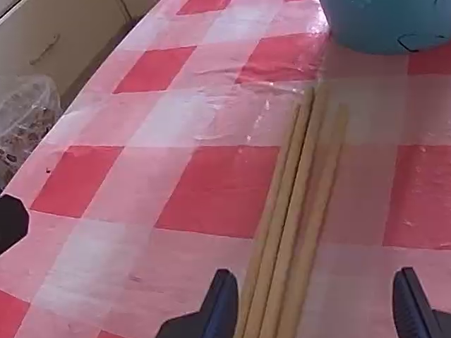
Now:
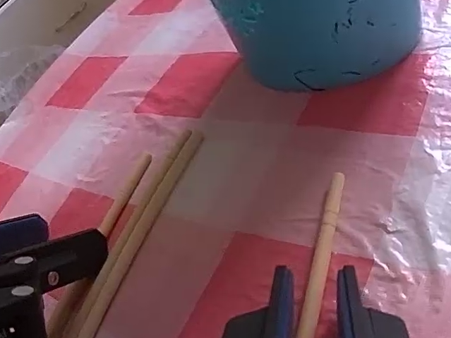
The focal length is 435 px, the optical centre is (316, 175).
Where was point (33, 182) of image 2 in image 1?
[136, 152]
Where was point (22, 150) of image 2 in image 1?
[104, 130]
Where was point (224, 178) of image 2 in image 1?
[366, 114]
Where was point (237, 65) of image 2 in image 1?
[328, 40]
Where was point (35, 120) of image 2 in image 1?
[108, 105]
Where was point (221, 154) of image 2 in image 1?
[352, 100]
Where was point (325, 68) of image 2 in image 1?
[422, 33]
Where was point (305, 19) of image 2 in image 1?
out of view
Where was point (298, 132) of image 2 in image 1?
[413, 79]
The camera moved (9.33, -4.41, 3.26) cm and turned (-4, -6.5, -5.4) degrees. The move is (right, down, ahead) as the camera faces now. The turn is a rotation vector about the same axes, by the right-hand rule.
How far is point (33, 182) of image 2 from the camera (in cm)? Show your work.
Match in image 1: (136, 152)
Lens distortion: too large to triangulate
Depth ≈ 22.2 cm
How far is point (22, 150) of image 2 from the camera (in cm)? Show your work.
Match in image 1: (104, 130)
Lens distortion: too large to triangulate
Depth ≈ 24.9 cm
